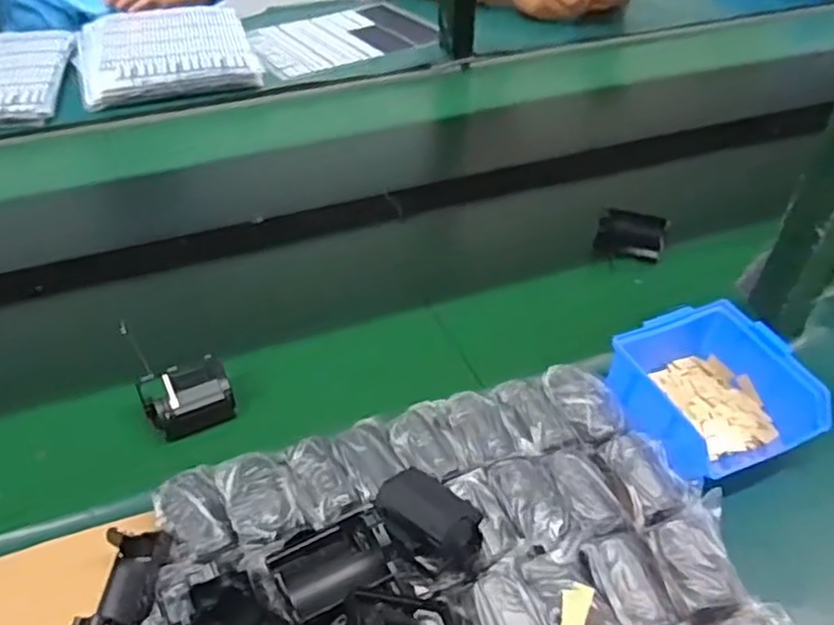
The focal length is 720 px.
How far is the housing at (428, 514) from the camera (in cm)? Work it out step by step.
Edges: (379, 489), (476, 557)
Actual size: about 7.8 cm
Size in the image = sqrt((476 - 379)^2 + (557 - 489)^2) = 118 px
Distance = focal length * actual size / size in the image = 720 * 7.8 / 118 = 47.6 cm
